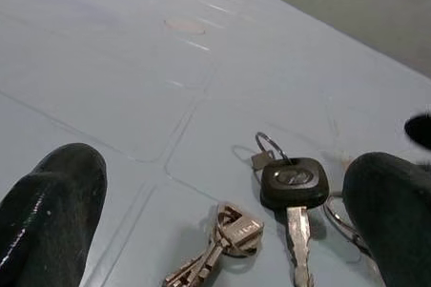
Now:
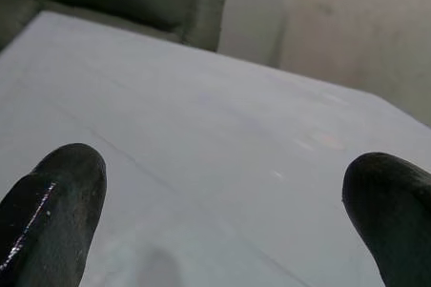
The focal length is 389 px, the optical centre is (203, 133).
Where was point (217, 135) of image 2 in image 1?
[52, 28]
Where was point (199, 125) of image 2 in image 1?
[32, 20]
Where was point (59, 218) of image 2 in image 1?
on the gripper
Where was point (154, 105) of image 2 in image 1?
out of view
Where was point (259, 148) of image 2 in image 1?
[102, 37]
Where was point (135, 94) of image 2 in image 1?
out of view
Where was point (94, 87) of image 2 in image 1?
out of view
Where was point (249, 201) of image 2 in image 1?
[72, 85]
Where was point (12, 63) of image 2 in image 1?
out of view
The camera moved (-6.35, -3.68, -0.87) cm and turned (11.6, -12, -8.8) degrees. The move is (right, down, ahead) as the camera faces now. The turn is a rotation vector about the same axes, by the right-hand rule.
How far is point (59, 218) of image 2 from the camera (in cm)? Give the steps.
In image 1: it moves with the camera, so can't triangulate
Estimated depth ≈ 7.1 cm
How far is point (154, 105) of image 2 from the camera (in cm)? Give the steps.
In image 1: out of view, so can't triangulate
Estimated depth ≈ 41.5 cm
